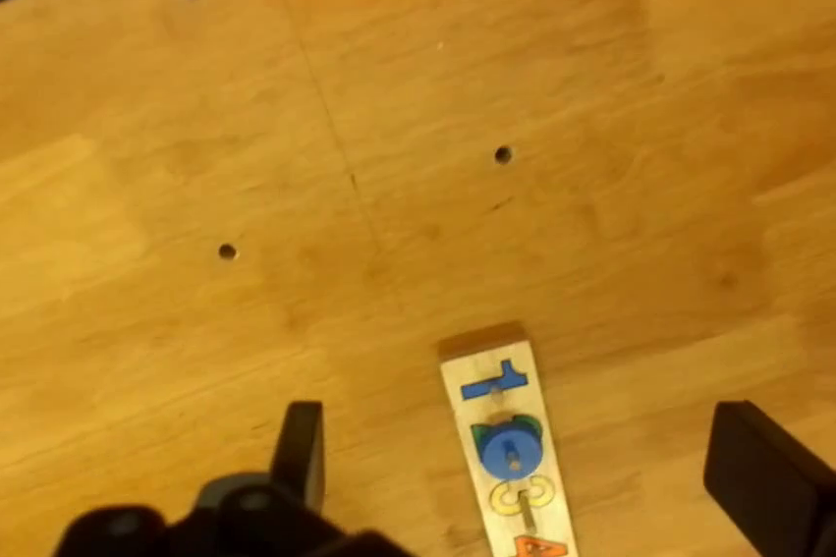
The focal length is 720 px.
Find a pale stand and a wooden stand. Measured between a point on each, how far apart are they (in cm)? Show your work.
Pale stand: at (475, 412), depth ≈ 43.3 cm
Wooden stand: at (504, 527), depth ≈ 46.7 cm
Gap in the image plane ≈ 8.1 cm
Depth gap = 46.7 - 43.3 = 3.4 cm
Total distance = √(gap in the image plane² + depth gap²) = √(8.1² + 3.4²) = 8.8 cm
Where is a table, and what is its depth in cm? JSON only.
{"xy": [56, 385], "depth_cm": 43.1}
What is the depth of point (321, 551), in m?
0.094
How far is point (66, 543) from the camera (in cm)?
10.1
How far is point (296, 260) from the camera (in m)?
0.403
